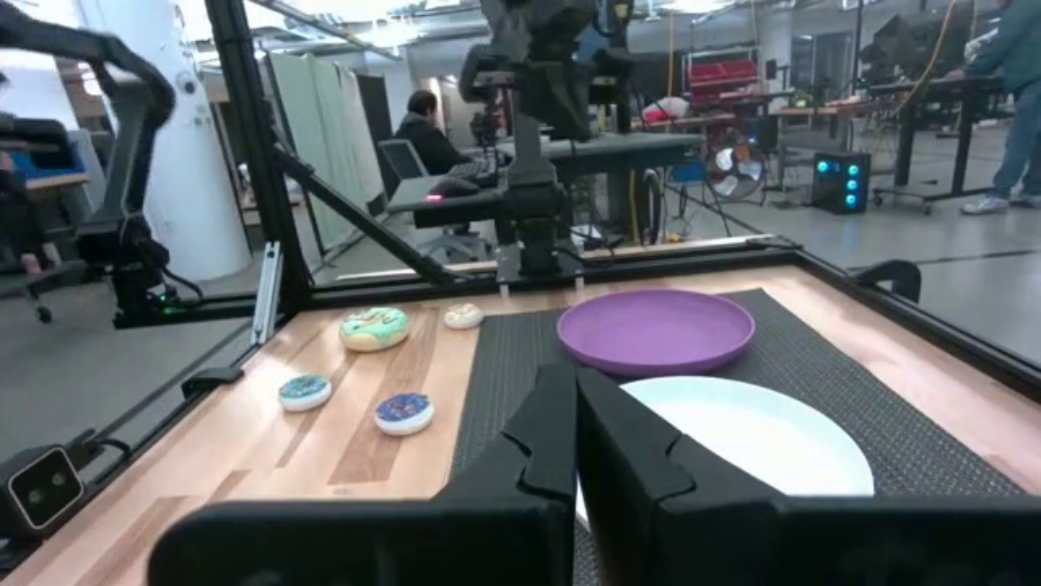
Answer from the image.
Estimate where the green donut is relative to the camera in 3D, returning x, y, z in cm with axes x forward, y left, z up.
Answer: (60.8, 16.9, -3.9)
